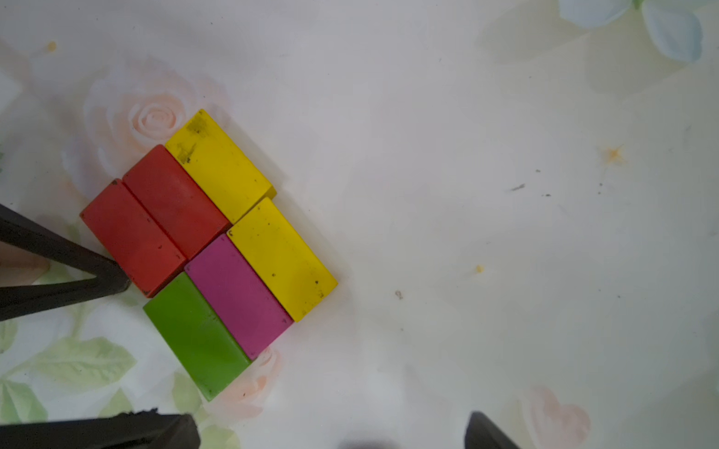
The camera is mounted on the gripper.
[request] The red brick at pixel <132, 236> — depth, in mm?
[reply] It's 161 mm away.
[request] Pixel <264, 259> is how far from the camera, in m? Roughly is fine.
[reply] 0.16 m.
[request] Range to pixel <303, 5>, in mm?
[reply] It's 209 mm away.
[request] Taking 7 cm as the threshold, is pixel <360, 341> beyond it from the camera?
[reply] yes
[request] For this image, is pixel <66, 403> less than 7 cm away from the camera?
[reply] no
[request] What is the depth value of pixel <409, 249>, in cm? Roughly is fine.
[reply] Estimated at 18 cm.
